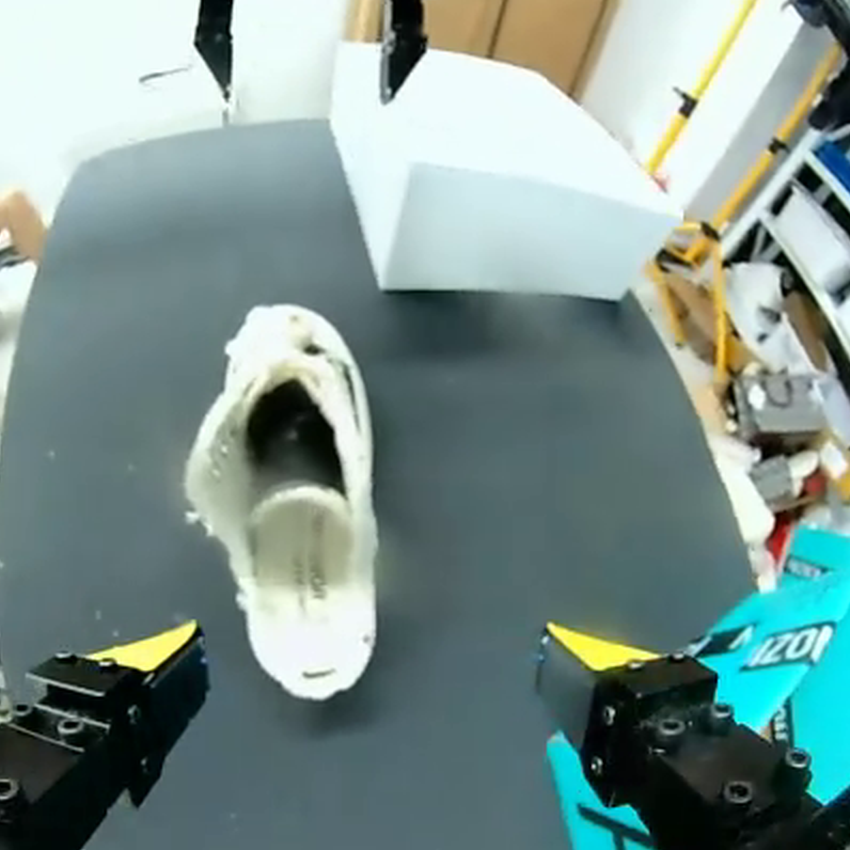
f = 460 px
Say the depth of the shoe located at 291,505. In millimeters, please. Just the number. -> 232
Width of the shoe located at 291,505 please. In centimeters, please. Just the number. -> 8.9
